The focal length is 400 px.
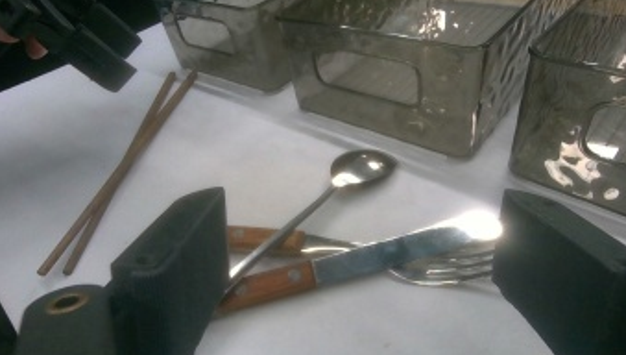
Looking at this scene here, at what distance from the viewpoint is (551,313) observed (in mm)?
81

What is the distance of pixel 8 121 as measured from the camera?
1.341ft

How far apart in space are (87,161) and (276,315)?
22.7cm

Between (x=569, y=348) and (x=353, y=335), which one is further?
(x=353, y=335)

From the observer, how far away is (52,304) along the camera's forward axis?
62 millimetres

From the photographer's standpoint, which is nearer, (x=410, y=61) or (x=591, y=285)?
(x=591, y=285)

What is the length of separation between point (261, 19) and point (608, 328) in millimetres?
307

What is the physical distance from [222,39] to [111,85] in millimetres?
119

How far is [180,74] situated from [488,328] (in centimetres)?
37.9

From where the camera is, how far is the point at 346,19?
13.75 inches

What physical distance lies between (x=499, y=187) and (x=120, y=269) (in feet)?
0.721

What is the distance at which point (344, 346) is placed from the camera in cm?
17.8

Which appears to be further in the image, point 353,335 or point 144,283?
point 353,335

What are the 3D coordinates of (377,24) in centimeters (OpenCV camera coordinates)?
(6.3, -14.7, 38.9)

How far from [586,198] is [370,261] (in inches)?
4.79

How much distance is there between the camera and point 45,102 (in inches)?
16.84

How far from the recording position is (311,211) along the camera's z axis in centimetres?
23.7

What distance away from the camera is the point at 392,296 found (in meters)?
0.192

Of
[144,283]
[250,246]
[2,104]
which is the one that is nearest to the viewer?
[144,283]

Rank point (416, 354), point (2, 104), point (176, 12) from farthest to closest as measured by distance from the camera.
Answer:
1. point (2, 104)
2. point (176, 12)
3. point (416, 354)

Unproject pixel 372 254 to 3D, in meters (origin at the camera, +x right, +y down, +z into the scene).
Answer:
(0.030, 0.038, 0.199)

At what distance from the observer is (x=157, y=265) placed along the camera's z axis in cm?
6.5

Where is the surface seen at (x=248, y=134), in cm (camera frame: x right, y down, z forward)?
(-5.1, -3.4, 32.2)
